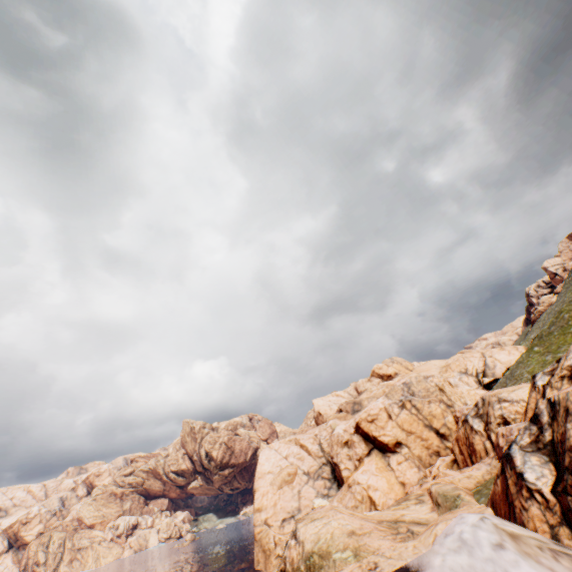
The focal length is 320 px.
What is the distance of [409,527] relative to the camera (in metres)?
25.6

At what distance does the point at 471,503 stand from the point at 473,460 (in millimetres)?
16373

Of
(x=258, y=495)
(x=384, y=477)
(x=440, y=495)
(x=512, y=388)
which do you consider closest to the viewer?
(x=440, y=495)

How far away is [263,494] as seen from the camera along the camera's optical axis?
214 feet

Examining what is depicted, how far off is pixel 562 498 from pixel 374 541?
54.6 feet

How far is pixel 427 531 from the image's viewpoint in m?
19.6

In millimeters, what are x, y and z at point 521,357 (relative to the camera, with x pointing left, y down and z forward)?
(-49194, 15083, 65919)

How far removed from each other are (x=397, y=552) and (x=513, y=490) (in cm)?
763

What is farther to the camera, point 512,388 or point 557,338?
point 557,338

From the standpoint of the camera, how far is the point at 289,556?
2651 cm

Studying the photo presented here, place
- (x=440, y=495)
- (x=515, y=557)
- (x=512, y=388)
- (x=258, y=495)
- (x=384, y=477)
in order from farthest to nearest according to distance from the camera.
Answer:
(x=258, y=495) → (x=384, y=477) → (x=512, y=388) → (x=440, y=495) → (x=515, y=557)

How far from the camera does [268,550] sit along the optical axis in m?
54.5

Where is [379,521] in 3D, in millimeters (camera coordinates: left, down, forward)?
(-8058, 20336, 27082)

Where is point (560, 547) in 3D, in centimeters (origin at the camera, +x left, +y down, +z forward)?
(-458, 437, 520)

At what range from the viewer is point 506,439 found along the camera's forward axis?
1967 centimetres

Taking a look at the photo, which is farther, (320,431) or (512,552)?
(320,431)

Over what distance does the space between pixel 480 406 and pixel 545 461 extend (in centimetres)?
3125

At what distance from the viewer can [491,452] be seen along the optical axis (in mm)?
37304

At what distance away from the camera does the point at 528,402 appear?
28.3 m

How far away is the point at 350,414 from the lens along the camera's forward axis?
75.1 meters

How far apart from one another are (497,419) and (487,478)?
843 centimetres

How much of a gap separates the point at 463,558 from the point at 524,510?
1413cm

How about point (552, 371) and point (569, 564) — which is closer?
point (569, 564)
